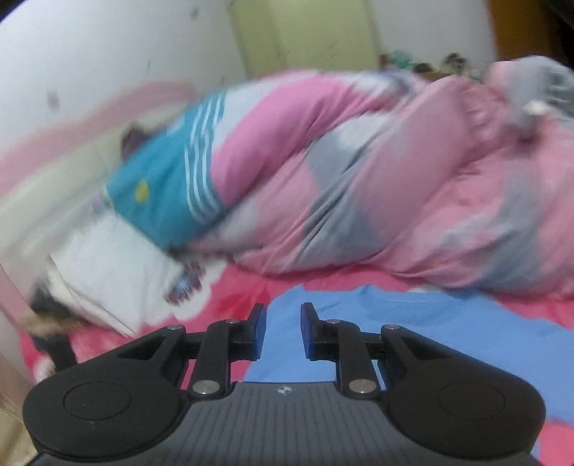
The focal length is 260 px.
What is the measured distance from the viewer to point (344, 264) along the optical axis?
0.518 meters

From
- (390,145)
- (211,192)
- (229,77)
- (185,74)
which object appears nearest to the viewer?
(390,145)

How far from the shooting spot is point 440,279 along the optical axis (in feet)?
1.337

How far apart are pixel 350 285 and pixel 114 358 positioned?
0.462 m

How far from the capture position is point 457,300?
38.3 centimetres

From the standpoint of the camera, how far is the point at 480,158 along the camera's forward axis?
1.320 ft

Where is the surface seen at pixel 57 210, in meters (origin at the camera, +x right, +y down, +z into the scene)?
(-0.938, -0.141, 0.820)

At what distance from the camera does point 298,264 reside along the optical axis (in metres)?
0.512

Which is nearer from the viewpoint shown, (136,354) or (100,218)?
(136,354)

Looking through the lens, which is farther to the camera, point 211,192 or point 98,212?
point 98,212

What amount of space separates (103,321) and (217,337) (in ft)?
1.859

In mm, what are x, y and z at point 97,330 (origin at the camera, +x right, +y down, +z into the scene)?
(-461, 212, 528)

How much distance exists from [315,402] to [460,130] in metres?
0.514

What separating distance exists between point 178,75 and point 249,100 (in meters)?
1.224

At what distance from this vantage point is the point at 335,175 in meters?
0.460

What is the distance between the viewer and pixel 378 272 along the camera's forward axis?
493mm

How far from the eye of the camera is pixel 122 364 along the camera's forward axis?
0.061 metres

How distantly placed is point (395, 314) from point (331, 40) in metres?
1.850

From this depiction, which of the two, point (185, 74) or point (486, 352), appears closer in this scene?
point (486, 352)

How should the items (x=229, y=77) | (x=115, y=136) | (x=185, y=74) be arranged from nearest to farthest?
1. (x=115, y=136)
2. (x=185, y=74)
3. (x=229, y=77)

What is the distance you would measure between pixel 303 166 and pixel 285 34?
1625mm

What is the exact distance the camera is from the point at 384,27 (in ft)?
4.881

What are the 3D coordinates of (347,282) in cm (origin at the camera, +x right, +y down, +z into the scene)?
(12.0, 7.1, 49.6)
